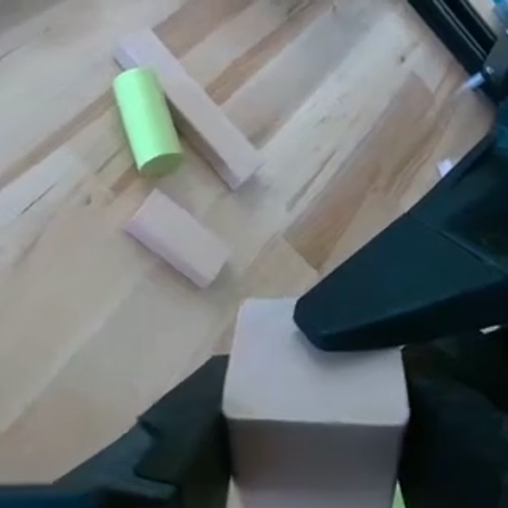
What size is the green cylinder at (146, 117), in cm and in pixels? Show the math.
Physical size ≈ 6.5 cm
Edges: (130, 71), (165, 173)
Size in pixels = √((165 - 130)² + (173 - 71)²) = 108 px
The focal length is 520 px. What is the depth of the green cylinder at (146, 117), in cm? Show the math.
Distance from the camera = focal length · physical size / size in pixels = 520 · 6.5 / 108 = 31.3 cm
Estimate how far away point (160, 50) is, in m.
0.351
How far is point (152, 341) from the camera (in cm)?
28.9
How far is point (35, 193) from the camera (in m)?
0.280
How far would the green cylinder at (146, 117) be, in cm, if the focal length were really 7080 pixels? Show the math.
Distance from the camera = focal length · physical size / size in pixels = 7080 · 6.5 / 108 = 426.1 cm
